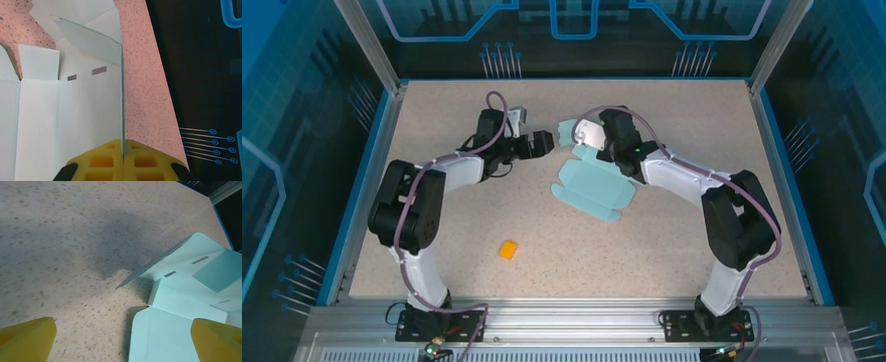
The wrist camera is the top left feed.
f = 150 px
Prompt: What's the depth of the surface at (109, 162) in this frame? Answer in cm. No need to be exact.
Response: 7 centimeters.

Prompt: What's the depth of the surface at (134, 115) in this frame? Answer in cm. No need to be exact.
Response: 30 centimeters.

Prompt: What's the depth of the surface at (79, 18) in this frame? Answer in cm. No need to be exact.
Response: 13 centimeters.

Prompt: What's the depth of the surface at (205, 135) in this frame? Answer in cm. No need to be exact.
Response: 43 centimeters.

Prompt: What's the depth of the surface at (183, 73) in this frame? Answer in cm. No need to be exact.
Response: 39 centimeters.

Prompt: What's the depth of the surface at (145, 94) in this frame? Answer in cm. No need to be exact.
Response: 34 centimeters.

